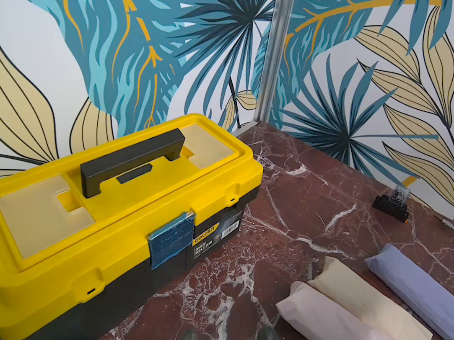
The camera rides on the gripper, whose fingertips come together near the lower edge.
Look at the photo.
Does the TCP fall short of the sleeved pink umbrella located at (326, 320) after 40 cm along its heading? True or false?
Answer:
false
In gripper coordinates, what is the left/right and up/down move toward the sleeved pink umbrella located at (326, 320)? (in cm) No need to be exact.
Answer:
right 14 cm, down 26 cm
